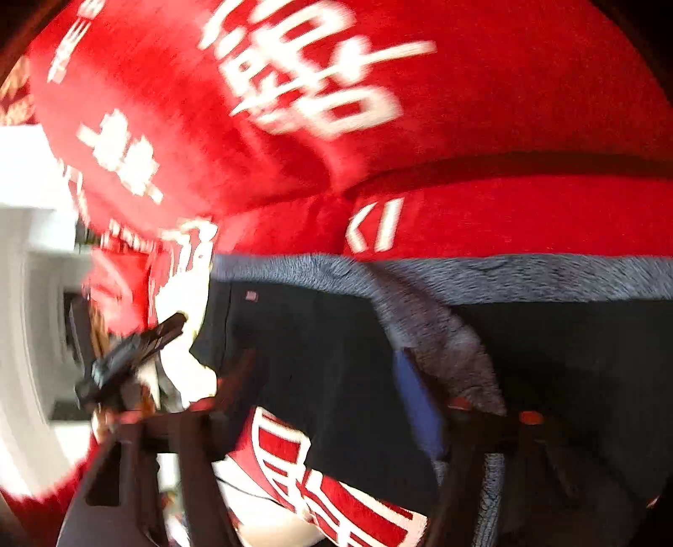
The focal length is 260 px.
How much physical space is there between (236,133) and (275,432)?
34.9 centimetres

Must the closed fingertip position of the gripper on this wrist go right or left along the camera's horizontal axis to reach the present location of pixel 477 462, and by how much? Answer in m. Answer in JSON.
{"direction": "right", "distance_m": 0.044}

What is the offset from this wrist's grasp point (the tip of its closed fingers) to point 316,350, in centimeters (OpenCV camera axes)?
(-1.5, 2.7, 11.9)

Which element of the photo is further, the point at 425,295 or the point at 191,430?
the point at 425,295

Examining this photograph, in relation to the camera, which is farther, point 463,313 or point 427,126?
point 463,313

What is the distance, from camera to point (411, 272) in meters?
0.190

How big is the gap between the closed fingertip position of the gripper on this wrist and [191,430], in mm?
80

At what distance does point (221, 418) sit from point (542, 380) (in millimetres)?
165

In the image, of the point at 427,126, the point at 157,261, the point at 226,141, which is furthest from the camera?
the point at 157,261

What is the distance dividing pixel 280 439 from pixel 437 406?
0.279 meters

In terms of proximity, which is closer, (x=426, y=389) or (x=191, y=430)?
(x=191, y=430)

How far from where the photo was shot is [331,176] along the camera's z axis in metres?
0.252

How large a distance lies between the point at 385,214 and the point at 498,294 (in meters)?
0.129

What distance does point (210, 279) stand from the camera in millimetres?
416

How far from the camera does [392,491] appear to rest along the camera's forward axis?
155 millimetres

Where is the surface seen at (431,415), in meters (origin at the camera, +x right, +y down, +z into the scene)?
(0.036, 0.046, 0.078)

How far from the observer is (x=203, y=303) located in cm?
46.0

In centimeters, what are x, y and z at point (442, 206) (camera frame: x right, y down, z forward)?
(8.8, -6.2, 18.4)

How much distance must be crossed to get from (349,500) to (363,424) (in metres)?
0.106

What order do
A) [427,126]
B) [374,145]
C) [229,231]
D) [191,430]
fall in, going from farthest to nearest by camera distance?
[229,231], [374,145], [427,126], [191,430]

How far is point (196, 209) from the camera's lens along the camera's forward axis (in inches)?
16.46

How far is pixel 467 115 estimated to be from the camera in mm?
94

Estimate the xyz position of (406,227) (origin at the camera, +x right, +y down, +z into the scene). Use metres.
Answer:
(0.065, -0.049, 0.209)

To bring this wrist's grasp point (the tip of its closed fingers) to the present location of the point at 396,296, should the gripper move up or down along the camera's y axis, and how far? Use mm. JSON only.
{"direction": "up", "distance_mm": 28}

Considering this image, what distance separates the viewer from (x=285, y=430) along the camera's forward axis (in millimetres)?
285

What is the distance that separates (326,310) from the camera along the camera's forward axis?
248 mm

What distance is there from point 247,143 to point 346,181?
107 mm
